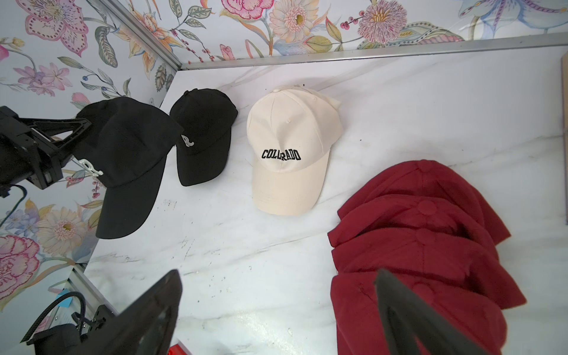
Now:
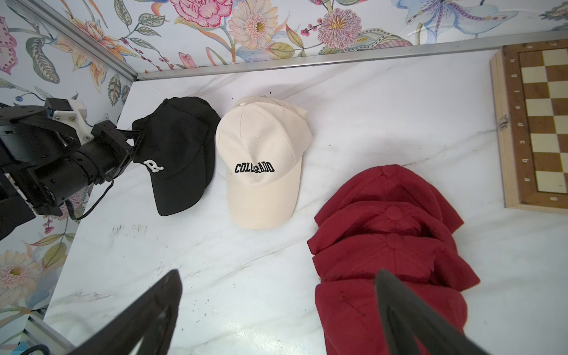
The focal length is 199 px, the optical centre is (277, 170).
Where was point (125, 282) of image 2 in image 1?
[153, 250]
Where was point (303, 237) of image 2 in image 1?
[324, 230]
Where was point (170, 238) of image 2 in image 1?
[195, 215]
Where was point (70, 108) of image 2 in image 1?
moved
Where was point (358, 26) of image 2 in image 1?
[403, 19]
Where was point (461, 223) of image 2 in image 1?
[508, 235]
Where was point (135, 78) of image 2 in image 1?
[179, 68]
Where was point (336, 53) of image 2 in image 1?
[376, 47]
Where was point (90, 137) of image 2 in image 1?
moved
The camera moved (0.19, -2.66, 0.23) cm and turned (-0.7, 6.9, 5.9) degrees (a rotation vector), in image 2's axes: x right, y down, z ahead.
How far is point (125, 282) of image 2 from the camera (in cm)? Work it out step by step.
Match in image 1: (153, 250)
Lens distortion: small, but non-square pixels can throw off triangulation
Estimated depth ≈ 47.6 cm
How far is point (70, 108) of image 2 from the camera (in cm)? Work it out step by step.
Match in image 1: it moved, so can't triangulate
Estimated depth ≈ 33.4 cm
